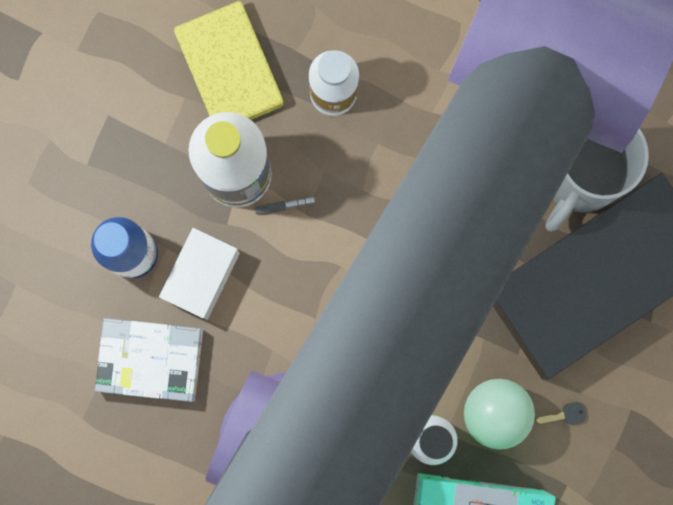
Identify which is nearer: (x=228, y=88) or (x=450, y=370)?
(x=450, y=370)

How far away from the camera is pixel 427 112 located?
1.39m

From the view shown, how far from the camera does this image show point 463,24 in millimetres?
1402

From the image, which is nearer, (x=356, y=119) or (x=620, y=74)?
(x=620, y=74)

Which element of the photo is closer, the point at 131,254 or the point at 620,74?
the point at 620,74

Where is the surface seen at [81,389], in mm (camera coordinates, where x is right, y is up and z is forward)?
(-249, -134, 1367)

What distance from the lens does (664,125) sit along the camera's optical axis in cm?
139.5

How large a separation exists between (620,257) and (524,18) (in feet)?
1.92

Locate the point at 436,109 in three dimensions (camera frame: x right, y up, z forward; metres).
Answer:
(0.100, 0.143, 1.395)

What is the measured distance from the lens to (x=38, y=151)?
1387mm

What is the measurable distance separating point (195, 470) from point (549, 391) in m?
0.35

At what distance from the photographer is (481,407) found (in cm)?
131.0

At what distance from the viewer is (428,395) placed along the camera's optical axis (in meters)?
0.75

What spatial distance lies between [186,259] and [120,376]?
0.13 meters

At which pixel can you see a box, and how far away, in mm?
[593,280], 1339 mm

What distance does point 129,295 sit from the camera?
137.6 centimetres

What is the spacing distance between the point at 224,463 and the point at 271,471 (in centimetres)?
47.4

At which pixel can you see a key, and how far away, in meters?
(567, 414), 1.366 meters

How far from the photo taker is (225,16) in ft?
4.50
